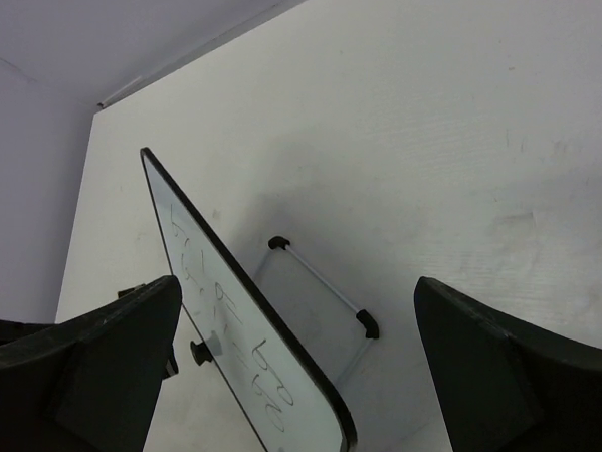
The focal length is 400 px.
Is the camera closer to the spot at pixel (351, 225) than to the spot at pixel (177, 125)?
Yes
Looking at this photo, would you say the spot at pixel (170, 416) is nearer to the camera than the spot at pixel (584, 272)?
No
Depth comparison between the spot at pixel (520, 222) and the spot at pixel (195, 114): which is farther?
The spot at pixel (195, 114) is the farther one.
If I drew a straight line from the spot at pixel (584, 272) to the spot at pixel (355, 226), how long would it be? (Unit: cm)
17.5 cm
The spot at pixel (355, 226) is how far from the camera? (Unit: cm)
36.1 cm or so.
